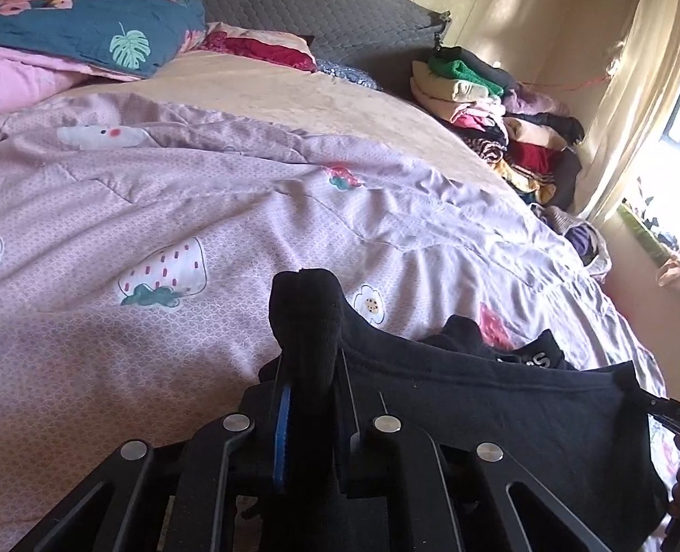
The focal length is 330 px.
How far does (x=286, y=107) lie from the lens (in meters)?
0.629

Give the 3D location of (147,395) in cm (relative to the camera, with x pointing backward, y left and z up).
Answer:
(-13.2, 9.1, -5.7)

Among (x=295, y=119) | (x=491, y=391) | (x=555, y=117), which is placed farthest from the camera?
(x=555, y=117)

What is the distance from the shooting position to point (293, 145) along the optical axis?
0.359 metres

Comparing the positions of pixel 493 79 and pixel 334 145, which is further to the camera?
pixel 493 79

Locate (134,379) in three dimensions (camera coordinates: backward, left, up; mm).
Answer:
(-134, 99, -51)

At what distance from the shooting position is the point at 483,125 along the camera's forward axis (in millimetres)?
1347

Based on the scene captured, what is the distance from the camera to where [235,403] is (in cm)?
15.0

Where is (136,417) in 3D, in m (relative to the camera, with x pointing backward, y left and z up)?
(-0.122, 0.092, -0.066)

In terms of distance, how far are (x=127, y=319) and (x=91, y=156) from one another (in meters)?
0.191

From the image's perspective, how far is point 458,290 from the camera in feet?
1.026

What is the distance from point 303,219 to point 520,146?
1592 mm

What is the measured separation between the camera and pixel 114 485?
0.154 feet

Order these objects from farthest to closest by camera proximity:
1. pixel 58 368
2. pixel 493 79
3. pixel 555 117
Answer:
pixel 555 117 → pixel 493 79 → pixel 58 368

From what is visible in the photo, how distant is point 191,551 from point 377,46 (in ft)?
6.326

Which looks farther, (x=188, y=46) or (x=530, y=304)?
(x=188, y=46)

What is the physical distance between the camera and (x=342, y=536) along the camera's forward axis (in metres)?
0.093

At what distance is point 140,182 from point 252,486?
0.271m

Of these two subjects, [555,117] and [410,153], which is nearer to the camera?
[410,153]

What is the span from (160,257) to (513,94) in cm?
182.0

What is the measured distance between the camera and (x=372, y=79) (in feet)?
4.823

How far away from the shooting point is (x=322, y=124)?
620mm

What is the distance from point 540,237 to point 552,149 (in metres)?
1.360
